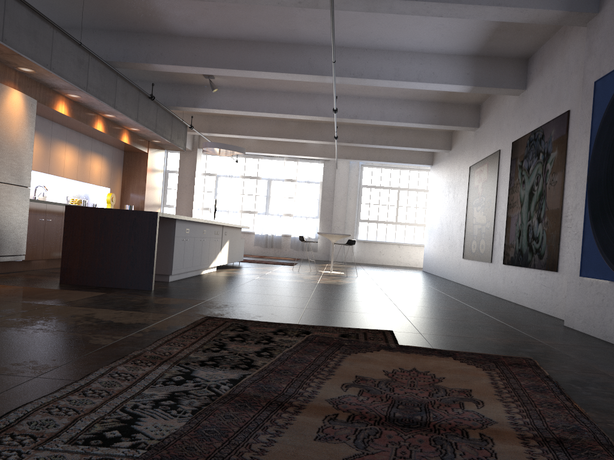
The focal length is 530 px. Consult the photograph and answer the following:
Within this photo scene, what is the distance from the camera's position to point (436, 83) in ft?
28.6

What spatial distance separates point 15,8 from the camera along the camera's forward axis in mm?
6184

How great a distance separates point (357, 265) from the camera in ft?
58.4

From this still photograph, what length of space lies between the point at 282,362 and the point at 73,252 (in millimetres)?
4429

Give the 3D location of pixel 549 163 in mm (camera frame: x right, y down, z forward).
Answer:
(3080, -1091, 7439)

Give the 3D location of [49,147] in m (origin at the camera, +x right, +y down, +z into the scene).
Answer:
(-4.73, -1.59, 8.97)

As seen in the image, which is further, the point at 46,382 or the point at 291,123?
the point at 291,123

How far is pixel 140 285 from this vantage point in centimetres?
646

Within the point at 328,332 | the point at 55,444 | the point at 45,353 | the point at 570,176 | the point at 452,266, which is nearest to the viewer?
the point at 55,444

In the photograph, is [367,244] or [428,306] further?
[367,244]

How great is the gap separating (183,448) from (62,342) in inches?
77.8

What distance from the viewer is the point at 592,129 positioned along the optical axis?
225 inches

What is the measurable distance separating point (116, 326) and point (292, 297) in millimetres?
2998

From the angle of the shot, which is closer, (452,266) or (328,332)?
(328,332)

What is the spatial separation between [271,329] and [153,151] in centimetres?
923

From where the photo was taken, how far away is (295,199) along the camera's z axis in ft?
66.1

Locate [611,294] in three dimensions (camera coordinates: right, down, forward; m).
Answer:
(2.70, 0.51, 5.09)

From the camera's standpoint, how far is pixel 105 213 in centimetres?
646

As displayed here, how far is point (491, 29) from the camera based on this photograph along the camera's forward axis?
7.63m

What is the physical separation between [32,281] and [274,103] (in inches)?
266

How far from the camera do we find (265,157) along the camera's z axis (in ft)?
66.2

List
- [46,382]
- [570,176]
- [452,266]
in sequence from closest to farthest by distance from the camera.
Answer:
[46,382] < [570,176] < [452,266]

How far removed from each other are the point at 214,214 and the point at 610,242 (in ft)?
46.8
